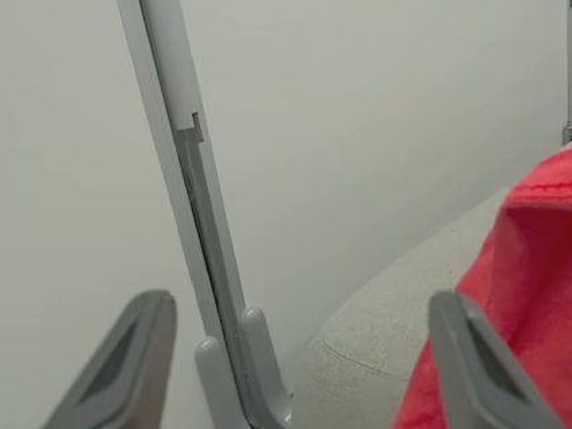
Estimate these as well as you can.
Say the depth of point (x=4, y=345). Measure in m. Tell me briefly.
The distance between the lens and point (x=4, y=345) is 0.615 m.
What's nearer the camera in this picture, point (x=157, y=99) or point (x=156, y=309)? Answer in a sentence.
In the depth comparison of point (x=157, y=99) and point (x=156, y=309), the closer one is point (x=156, y=309).
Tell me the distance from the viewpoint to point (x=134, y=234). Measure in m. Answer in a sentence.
In this image, the depth of point (x=134, y=234) is roughly 0.702 m.
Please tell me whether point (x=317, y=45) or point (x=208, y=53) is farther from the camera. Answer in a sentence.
Comparing point (x=208, y=53) and point (x=317, y=45), the more distant object is point (x=317, y=45).
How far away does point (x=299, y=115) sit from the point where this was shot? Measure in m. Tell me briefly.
The picture puts point (x=299, y=115) at a depth of 0.854 m.
